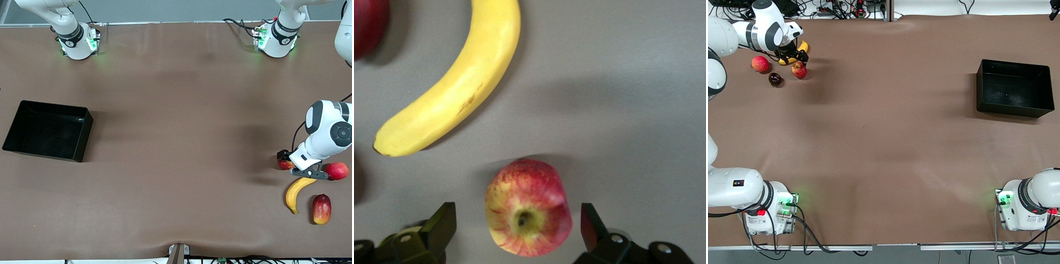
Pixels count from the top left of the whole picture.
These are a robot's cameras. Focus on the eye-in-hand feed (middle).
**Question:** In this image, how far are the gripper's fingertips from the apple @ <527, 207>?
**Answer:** About 0.019 m.

